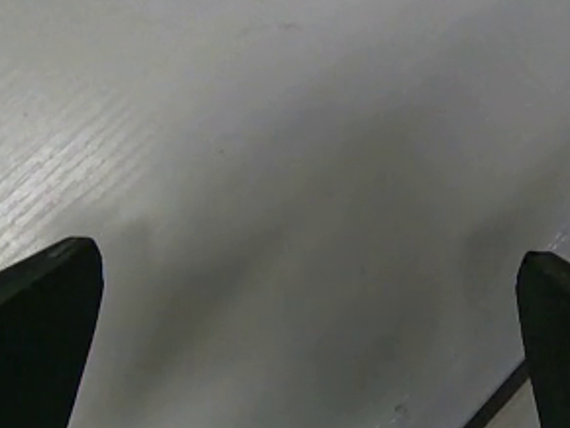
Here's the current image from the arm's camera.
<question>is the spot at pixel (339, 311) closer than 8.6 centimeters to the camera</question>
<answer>no</answer>
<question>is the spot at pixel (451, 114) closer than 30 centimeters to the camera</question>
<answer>yes</answer>
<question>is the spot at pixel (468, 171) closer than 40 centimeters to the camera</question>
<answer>yes</answer>
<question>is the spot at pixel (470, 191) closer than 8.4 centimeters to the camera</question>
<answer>no</answer>
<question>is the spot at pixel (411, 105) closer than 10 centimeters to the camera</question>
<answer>no</answer>
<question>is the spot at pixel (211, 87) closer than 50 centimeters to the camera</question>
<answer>yes</answer>
